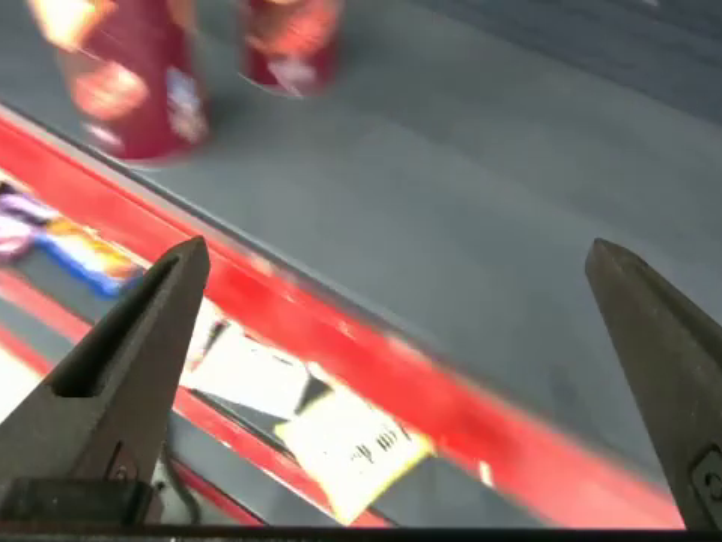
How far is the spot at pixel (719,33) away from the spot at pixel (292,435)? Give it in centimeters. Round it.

54 cm.

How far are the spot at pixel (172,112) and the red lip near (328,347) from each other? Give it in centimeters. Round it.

14 cm.

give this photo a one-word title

shelves

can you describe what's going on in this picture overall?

a gripper with two dark fingers is hovering over a grey shelf with a bright red front edge. two maroon cylinders with printed pictures stand near the top left, and some small packages sit on a lower level beyond the red edge. most of the background is blurry.

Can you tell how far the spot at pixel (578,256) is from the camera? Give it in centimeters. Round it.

27 cm.

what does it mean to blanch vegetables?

boil briefly, then chill in ice water

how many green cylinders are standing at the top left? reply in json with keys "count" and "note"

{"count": 2, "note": "they're maroon, not green"}

